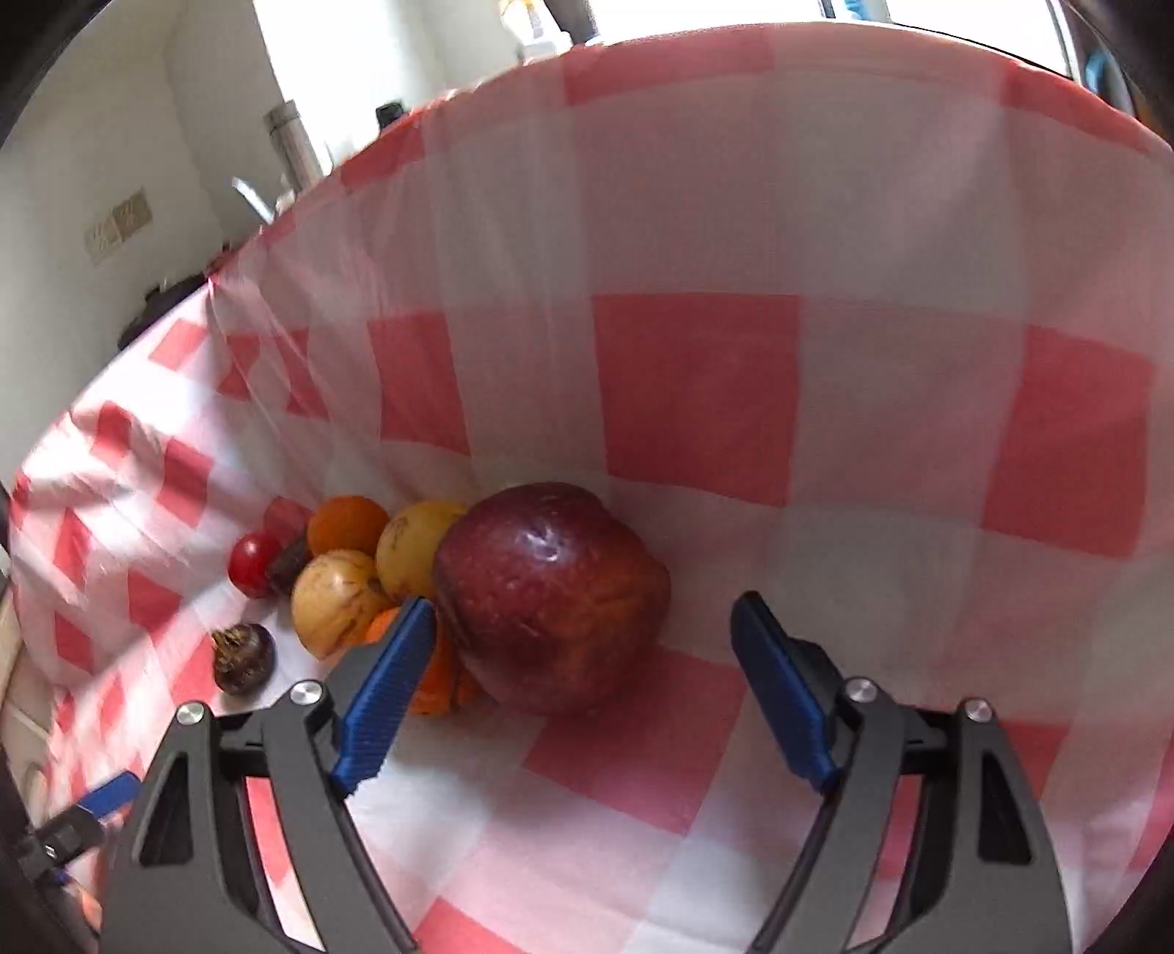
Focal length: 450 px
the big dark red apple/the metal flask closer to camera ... big dark red apple
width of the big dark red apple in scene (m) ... 0.059
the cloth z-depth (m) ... 0.108
